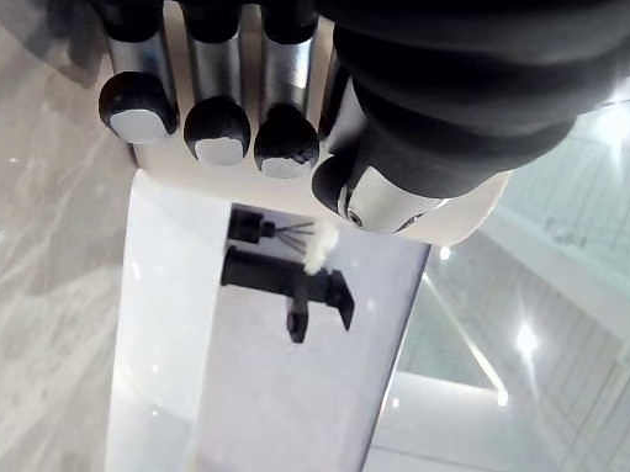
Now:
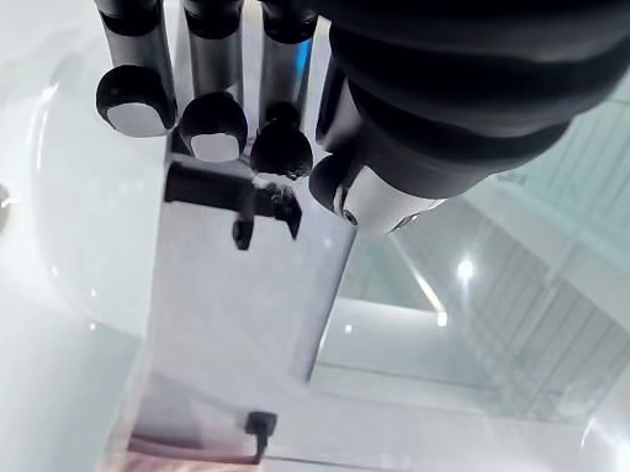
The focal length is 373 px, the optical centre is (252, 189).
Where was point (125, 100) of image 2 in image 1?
on the gripper
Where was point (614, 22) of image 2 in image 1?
on the gripper
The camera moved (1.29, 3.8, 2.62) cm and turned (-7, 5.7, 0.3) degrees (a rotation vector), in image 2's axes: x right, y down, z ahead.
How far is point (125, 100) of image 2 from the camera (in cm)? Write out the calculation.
In image 1: it moves with the camera, so can't triangulate
Depth by eye ~ 11.0 cm
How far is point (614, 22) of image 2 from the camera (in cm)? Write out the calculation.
In image 1: it moves with the camera, so can't triangulate
Depth by eye ~ 4.6 cm
